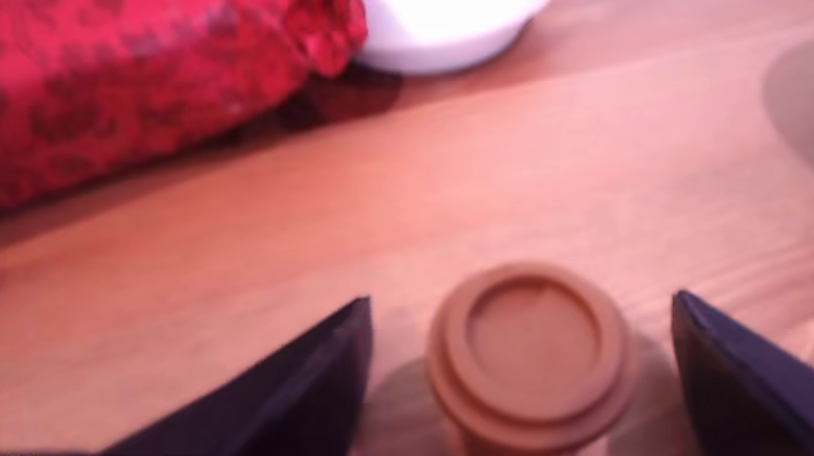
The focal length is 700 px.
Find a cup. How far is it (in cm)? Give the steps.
Location: (533, 360)
Edges: (457, 287), (594, 438)
Size in the image = √((594 − 457)² + (438 − 287)²) = 204 px
True size ≈ 2.8 cm
Distance from the camera = focal length × true size ÷ size in the image = 700 × 2.8 ÷ 204 = 9.6 cm
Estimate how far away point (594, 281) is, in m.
0.147
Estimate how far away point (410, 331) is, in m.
0.136
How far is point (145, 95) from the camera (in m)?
0.144
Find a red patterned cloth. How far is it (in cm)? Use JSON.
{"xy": [163, 8], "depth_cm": 13.9}
